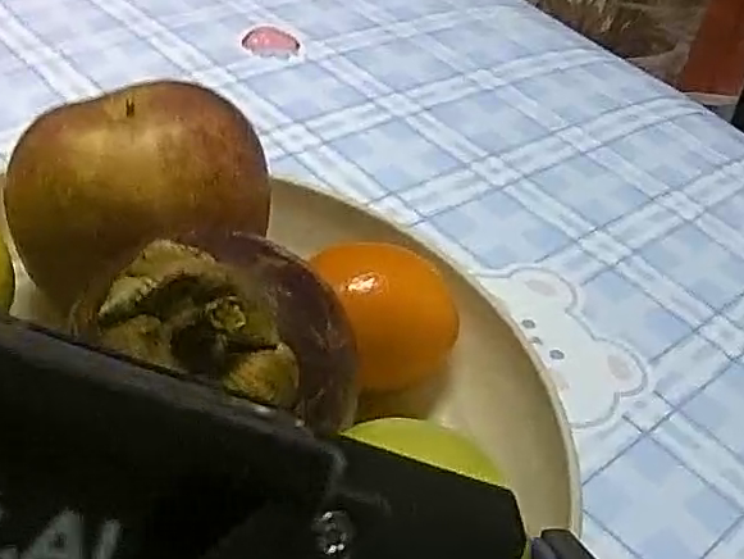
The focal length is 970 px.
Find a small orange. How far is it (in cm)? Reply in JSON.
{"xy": [389, 309], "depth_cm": 21.9}
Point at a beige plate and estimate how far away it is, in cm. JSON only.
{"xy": [505, 367], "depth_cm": 22.4}
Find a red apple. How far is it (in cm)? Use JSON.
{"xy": [140, 187], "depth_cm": 20.3}
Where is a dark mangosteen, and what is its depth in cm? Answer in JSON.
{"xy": [229, 316], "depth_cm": 16.6}
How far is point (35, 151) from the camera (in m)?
0.21
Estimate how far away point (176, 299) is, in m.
0.17
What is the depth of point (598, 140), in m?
0.37
